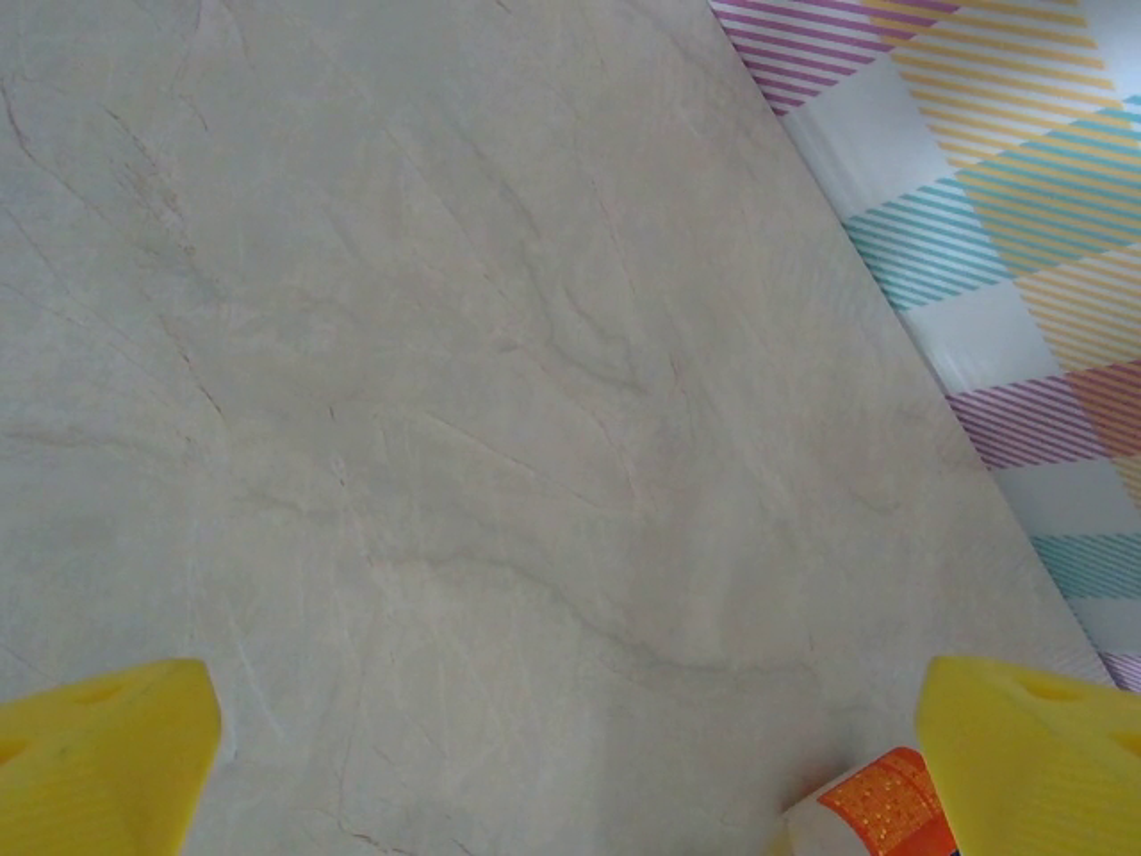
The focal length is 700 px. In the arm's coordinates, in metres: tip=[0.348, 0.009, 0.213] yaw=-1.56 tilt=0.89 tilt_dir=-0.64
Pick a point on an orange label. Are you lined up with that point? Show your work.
Orange label: pixel (888, 803)
Going straight down, the gripper lands at: (232, 624)
Offset right in the image ≈ 0.313 m
Offset up in the image ≈ -0.100 m
Image right, in the arm's axes = (cos(yaw), sin(yaw)) = (cos(-1.56), sin(-1.56)) = (0.011, -1.000)
Image up, in the arm's axes = (-sin(yaw), cos(yaw)) = (1.000, 0.011)
Move = offset right × image right + offset up × image up = 0.313 × (0.011, -1.000) + (-0.100) × (1.000, 0.011) = (-0.097, -0.314) m
Target = tip + move = (0.348, 0.009) + (-0.097, -0.314) = (0.251, -0.305) m
Length of the move = √((-0.097)² + (-0.314)²) = 0.329 m
Lined up (within 0.02 m)? 0.329 ≥ 0.02, so no
